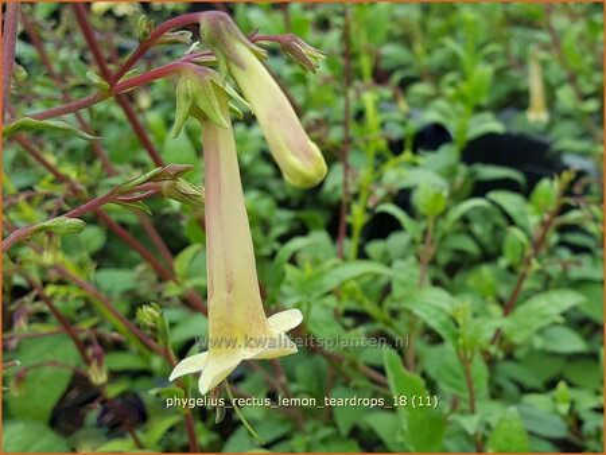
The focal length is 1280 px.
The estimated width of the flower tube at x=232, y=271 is 0.7 cm.
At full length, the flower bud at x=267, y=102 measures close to 2.7 cm.
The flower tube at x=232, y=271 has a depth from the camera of 18.8 cm.
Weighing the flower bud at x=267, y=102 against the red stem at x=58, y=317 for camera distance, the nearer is the flower bud.
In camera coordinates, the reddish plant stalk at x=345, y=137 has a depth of 31.3 cm.
